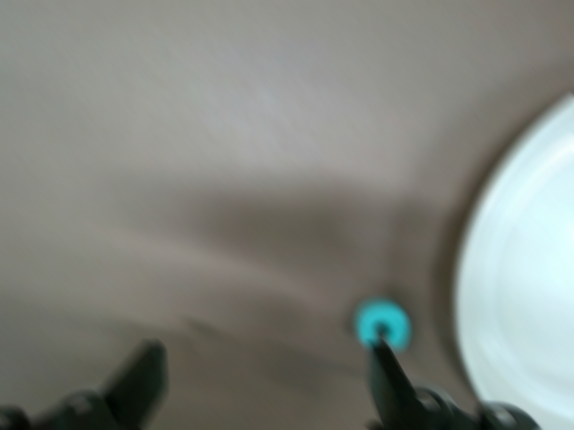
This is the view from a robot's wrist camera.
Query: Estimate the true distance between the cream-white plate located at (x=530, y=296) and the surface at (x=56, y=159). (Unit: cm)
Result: 24.4 centimeters
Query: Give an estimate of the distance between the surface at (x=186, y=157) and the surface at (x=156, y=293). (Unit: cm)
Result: 7.1 centimeters
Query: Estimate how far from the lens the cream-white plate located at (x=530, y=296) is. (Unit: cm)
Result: 17.5 centimeters
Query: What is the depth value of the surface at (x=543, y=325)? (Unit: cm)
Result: 17.7 centimeters
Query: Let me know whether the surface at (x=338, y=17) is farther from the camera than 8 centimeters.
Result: Yes
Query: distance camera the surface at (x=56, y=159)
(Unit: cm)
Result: 16.6 centimeters
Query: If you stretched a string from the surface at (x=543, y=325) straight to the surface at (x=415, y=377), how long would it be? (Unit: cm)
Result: 7.0 centimeters
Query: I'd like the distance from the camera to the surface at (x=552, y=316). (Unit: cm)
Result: 17.7 centimeters
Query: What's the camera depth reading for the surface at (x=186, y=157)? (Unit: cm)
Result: 16.6 centimeters
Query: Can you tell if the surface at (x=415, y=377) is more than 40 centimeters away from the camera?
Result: No
